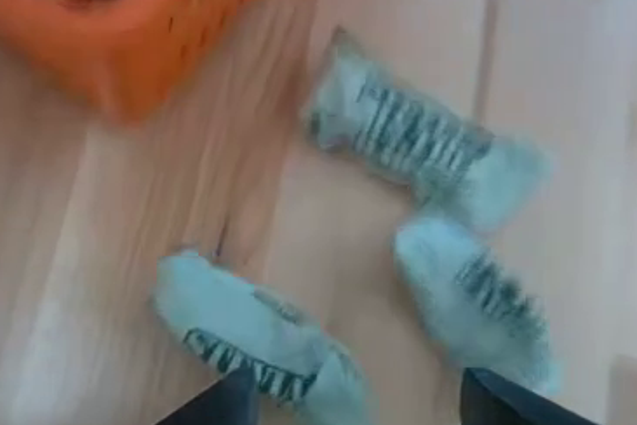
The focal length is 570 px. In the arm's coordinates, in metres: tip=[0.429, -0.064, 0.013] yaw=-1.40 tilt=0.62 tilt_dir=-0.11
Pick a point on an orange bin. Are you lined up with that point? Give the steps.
Orange bin: at (122, 32)
Spot straight below the gripper: (359, 396)
Gap right in the image ≈ -0.044 m
Gap up in the image ≈ 0.040 m
Image right, in the arm's axes = (cos(yaw), sin(yaw)) = (cos(-1.40), sin(-1.40)) = (0.170, -0.985)
Image up, in the arm's axes = (-sin(yaw), cos(yaw)) = (0.985, 0.170)
Move = gap right · image right + gap up · image up = -0.044 · (0.170, -0.985) + 0.040 · (0.985, 0.170) = (0.032, 0.050) m
Target = tip + move = (0.429, -0.064) + (0.032, 0.050) = (0.461, -0.014) m
Length of the move = √(0.032² + 0.050²) = 0.059 m
Lined up (within 0.02 m)? 0.059 ≥ 0.02, so no
